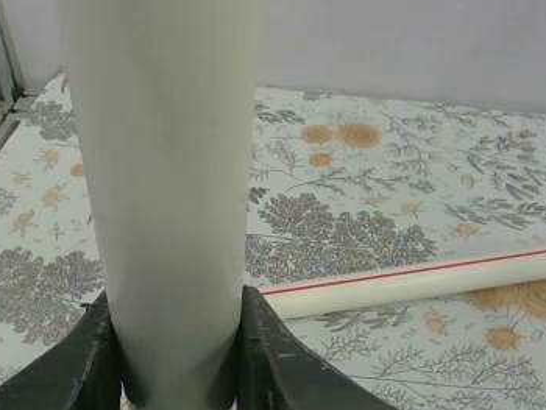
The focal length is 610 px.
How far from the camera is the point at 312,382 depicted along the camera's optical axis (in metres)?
0.091

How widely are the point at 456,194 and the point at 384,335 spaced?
169mm

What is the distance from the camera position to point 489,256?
0.463 m

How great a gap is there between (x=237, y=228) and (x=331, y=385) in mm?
27

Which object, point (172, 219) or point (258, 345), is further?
point (258, 345)

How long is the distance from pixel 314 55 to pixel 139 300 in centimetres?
56.3

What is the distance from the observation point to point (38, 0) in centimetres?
61.1

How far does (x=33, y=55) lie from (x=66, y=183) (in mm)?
206

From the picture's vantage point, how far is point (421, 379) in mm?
412

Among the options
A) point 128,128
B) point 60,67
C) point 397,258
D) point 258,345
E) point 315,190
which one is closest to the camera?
point 128,128

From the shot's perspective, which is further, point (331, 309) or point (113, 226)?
point (331, 309)

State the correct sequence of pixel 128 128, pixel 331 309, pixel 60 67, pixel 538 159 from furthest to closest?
pixel 60 67, pixel 538 159, pixel 331 309, pixel 128 128

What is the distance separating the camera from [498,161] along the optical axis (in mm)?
583

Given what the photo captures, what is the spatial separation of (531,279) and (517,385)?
0.300 ft

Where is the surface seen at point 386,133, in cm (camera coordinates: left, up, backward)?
(-10.6, 6.8, -60.6)

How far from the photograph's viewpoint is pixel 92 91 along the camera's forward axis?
7.1 cm

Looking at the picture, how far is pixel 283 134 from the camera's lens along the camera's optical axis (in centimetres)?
59.7

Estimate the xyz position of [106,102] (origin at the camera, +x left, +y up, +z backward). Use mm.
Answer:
(20, 12, -72)

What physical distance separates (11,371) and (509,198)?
0.423m

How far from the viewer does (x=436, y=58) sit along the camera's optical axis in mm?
621

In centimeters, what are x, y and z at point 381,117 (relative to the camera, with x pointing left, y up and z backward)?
(-10.5, 8.6, -62.5)

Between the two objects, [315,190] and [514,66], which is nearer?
[315,190]

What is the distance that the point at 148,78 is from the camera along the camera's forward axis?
0.069m
